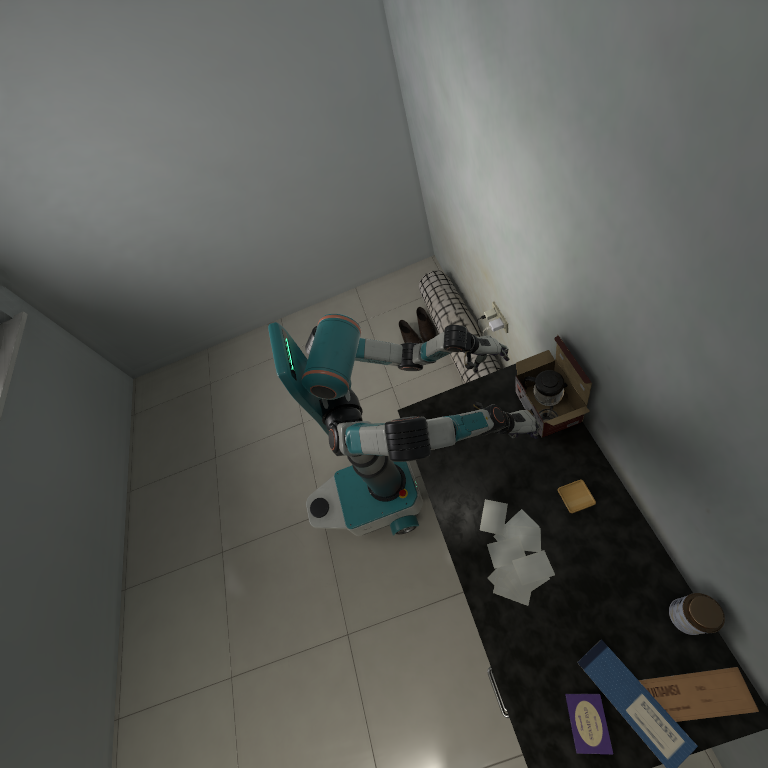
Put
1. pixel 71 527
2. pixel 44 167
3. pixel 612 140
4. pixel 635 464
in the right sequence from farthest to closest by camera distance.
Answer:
pixel 71 527
pixel 44 167
pixel 635 464
pixel 612 140

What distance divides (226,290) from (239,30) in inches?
56.95

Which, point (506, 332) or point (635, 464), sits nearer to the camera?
point (635, 464)

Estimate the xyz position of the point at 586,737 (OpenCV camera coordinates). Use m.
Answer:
(0.512, 0.894, 1.110)

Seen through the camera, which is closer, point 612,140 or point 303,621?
point 612,140

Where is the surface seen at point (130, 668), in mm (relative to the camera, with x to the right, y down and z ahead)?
(-1294, 1453, 2240)

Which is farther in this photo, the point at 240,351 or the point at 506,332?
the point at 240,351

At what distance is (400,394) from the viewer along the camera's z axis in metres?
2.67

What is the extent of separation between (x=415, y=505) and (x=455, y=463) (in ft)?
2.01

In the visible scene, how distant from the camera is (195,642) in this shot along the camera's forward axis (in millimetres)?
2225

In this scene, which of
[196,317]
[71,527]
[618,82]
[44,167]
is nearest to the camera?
[618,82]

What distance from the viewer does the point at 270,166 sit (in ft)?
7.85

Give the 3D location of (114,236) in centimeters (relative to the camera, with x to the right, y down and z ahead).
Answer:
(-150.7, -82.5, 245.3)

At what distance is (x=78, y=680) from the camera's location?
2.04 meters

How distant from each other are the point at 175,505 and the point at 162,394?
902 mm

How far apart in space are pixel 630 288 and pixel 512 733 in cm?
177.5

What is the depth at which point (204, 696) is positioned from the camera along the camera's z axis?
6.846 ft

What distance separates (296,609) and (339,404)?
4.613ft

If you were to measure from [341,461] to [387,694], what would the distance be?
113.3 centimetres

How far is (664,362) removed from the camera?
37.15 inches

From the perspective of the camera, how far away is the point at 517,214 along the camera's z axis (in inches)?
55.65

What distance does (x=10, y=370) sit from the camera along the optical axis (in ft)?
7.39

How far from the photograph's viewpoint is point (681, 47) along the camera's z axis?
0.61 meters
